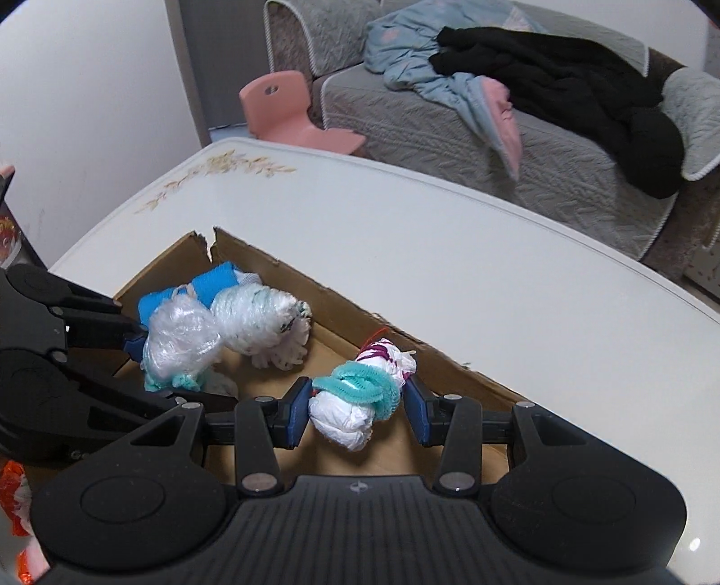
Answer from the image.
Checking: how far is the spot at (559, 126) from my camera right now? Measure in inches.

27.8 in.

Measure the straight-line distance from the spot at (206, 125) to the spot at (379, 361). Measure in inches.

56.4 in.

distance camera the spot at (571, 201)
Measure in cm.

82.3 cm.

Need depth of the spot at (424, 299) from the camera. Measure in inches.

9.7 in.

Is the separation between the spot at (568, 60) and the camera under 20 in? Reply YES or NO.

NO.

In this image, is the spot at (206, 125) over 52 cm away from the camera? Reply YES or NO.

YES.

